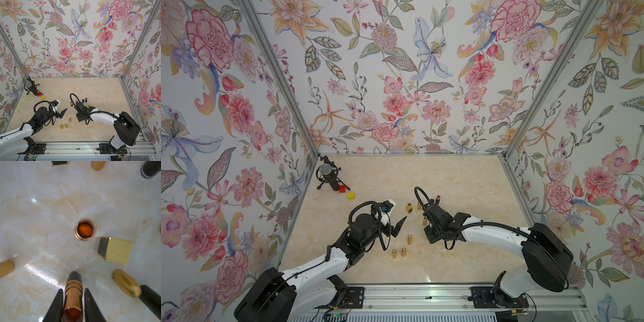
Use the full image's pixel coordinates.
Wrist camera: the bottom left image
Where along the depth axis is the task lipstick at column 73, row 303, counting from the camera?
7.1 centimetres
